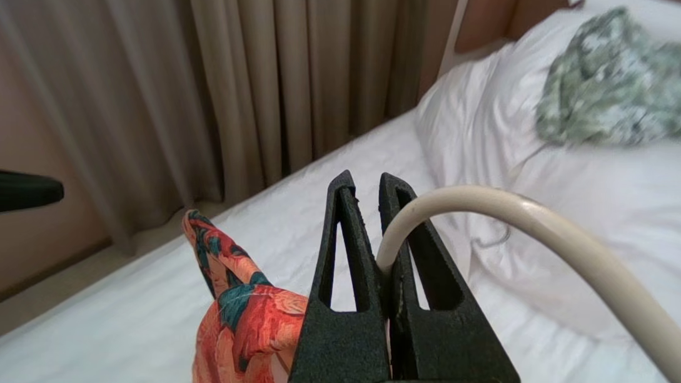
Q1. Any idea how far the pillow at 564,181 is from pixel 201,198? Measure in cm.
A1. 161.6 cm.

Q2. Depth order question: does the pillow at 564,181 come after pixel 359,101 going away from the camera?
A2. No.

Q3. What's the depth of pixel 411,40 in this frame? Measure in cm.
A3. 203.6 cm.

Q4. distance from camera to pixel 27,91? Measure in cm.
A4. 129.7 cm.

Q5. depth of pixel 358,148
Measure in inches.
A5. 51.2 in.

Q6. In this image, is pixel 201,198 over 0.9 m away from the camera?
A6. Yes.

